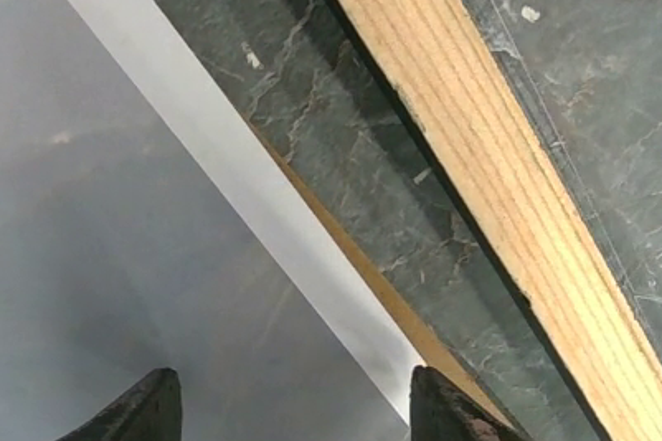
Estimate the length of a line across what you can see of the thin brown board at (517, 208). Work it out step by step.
Actual span ≈ 1.8 cm
Edges: (483, 230), (560, 182)
Apparent span = √((560 − 483)² + (230 − 182)²) = 91 px
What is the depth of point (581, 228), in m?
0.144
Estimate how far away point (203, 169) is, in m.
0.140
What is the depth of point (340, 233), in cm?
14.8
